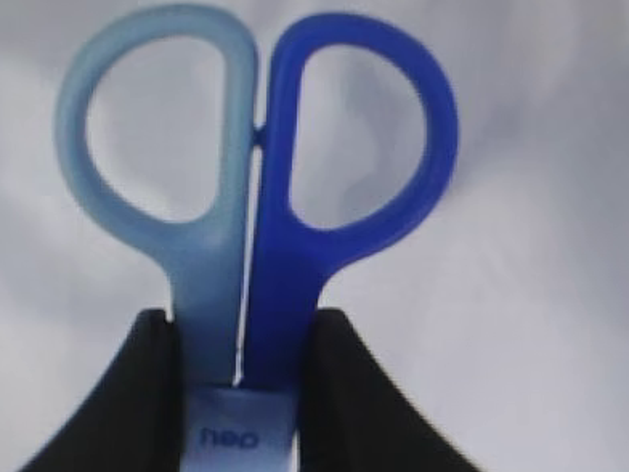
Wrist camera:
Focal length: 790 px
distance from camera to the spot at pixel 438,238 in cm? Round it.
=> 15 centimeters
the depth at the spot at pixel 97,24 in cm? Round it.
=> 14 centimeters
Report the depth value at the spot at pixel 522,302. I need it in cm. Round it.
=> 16 centimeters
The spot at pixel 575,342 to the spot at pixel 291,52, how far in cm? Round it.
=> 9 centimeters
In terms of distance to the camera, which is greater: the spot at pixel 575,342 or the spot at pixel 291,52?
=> the spot at pixel 575,342
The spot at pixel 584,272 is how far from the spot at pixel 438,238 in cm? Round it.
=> 3 centimeters
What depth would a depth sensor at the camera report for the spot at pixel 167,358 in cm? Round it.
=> 10 centimeters
